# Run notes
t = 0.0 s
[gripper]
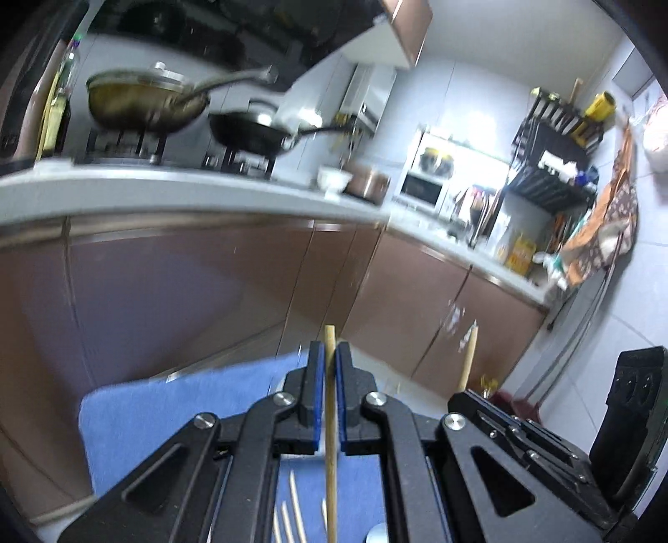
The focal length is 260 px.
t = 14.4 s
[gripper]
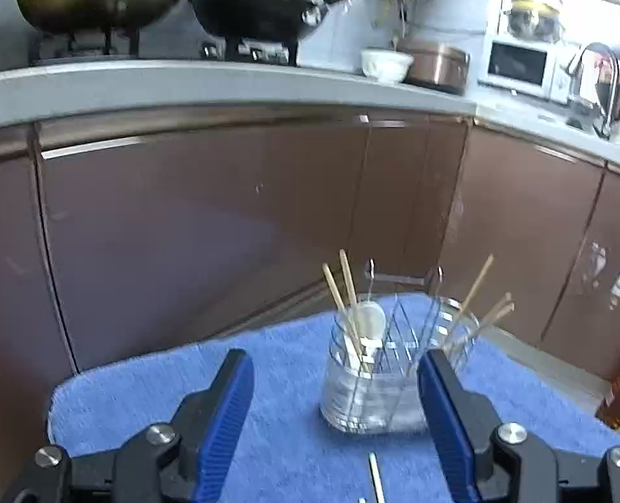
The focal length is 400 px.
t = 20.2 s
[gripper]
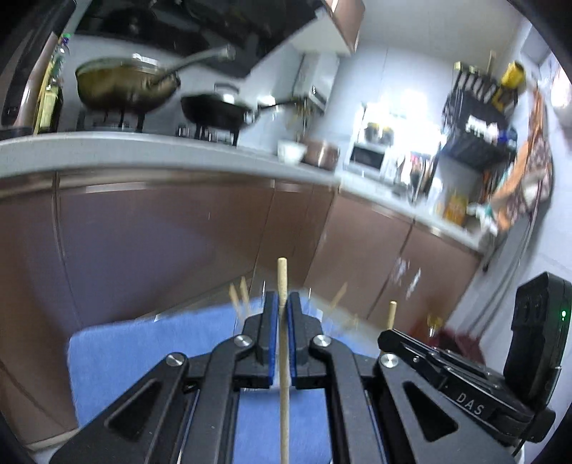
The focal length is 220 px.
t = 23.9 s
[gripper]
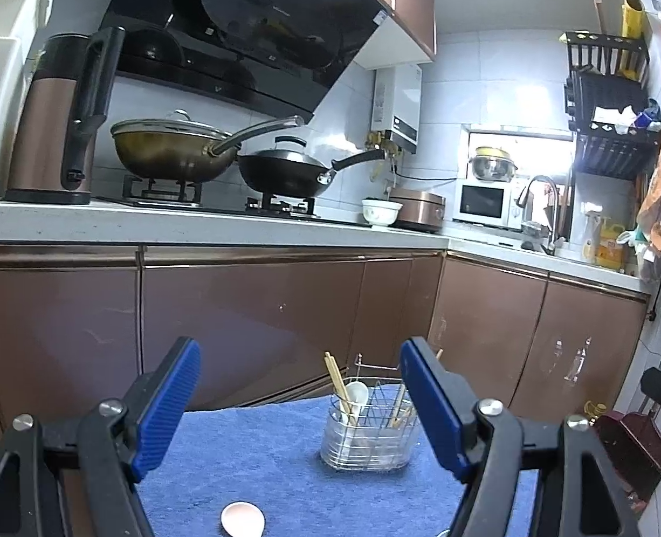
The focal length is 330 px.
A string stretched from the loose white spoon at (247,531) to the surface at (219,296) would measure 0.366 m.
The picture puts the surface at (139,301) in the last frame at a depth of 0.415 m.
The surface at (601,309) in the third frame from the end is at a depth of 0.957 m.
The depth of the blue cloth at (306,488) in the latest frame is 0.385 m.
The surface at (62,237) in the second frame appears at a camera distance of 0.341 m.
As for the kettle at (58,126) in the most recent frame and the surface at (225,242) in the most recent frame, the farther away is the surface at (225,242) in the most recent frame.
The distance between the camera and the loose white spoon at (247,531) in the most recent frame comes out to 0.281 m.
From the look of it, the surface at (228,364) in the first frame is 0.563 m from the camera.
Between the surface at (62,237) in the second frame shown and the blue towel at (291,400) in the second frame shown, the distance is 0.301 m.
